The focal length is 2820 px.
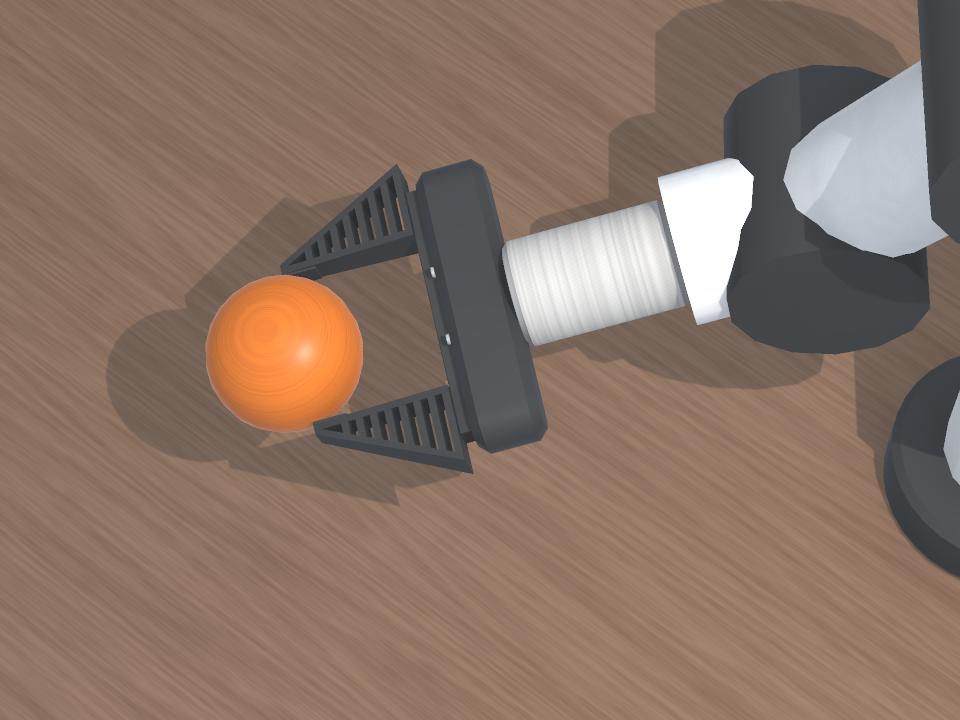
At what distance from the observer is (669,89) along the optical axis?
1.53 m

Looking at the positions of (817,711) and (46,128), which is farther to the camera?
(46,128)

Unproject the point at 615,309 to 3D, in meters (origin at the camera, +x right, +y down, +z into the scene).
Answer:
(0.062, -0.023, 1.288)

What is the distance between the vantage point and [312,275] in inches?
52.41

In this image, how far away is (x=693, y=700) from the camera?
1.35 metres

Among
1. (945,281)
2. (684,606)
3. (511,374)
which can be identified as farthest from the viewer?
(945,281)

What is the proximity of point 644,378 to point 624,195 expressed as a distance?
112 mm

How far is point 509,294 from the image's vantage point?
51.03 inches

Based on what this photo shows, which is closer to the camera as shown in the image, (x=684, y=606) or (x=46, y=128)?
(x=684, y=606)

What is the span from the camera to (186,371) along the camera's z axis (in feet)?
4.70

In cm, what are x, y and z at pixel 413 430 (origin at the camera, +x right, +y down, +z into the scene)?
(-3.1, 3.2, 129.5)

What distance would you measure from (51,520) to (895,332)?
423mm

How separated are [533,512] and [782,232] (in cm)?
22.9

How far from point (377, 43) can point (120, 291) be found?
206 millimetres

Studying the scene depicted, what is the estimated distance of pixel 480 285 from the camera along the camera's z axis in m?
1.30

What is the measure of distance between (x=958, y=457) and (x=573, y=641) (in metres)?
0.21

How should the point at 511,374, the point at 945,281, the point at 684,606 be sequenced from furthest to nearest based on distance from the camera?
the point at 945,281 > the point at 684,606 > the point at 511,374

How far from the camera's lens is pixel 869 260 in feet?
4.06

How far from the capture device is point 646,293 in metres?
1.28

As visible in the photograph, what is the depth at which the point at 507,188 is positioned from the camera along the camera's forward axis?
1.49 meters

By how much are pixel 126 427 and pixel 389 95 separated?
0.796 ft

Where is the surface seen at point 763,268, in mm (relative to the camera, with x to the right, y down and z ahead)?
(125, -40, 1246)

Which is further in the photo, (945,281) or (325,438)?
(945,281)
